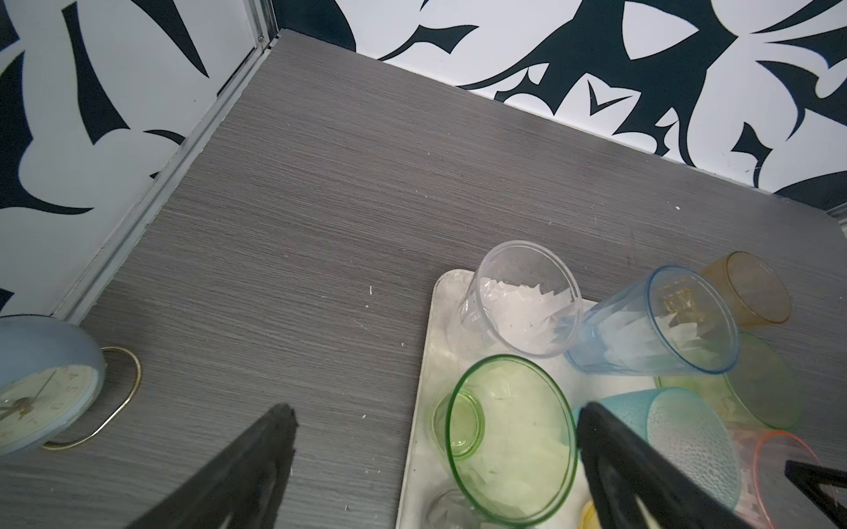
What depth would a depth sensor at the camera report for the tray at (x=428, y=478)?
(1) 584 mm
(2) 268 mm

2

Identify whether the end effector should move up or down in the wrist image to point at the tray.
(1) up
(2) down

2

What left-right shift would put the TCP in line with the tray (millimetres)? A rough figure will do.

Left: 3 mm

